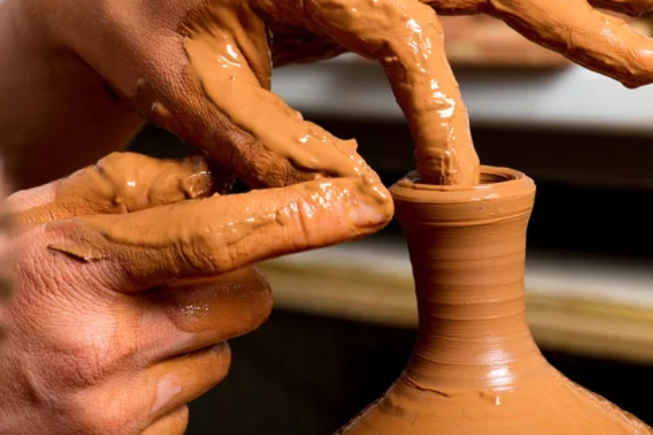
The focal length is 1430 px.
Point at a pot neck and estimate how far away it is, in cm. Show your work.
Position in the image: (469, 286)
Edge pixels: (469, 385), (472, 189)
Span in the image = sqrt((472 - 469)^2 + (385 - 189)^2) = 196 px
Real span ≈ 5.5 cm
Depth = focal length * real span / span in the image = 1430 * 5.5 / 196 = 40.1 cm
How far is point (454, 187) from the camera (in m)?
0.393
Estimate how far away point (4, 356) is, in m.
0.385
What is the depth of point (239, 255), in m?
0.365
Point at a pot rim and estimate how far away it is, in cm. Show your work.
Position in the image: (466, 192)
Edge pixels: (391, 192), (534, 183)
Span in the image = sqrt((534 - 391)^2 + (192 - 183)^2) = 143 px
Real span ≈ 4.0 cm
Depth = focal length * real span / span in the image = 1430 * 4.0 / 143 = 40.0 cm
